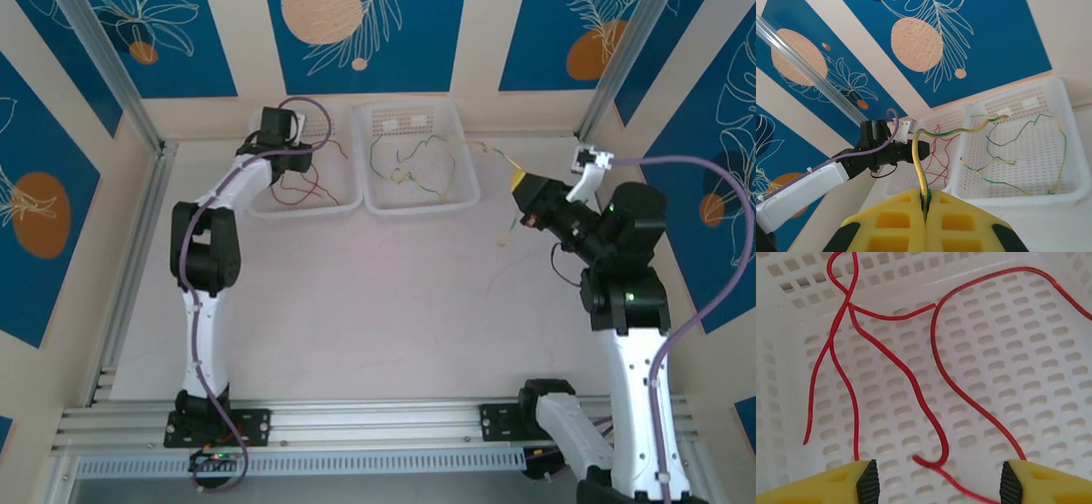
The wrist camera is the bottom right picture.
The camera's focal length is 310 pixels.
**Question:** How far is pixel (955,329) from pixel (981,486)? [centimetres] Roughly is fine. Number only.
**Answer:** 10

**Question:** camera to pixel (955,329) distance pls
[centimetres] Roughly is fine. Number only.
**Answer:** 20

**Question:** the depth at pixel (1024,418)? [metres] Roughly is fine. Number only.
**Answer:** 0.18

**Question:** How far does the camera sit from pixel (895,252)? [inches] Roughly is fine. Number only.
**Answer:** 7

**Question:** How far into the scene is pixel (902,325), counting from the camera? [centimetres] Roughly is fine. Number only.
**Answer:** 21

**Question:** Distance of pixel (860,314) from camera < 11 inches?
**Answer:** yes

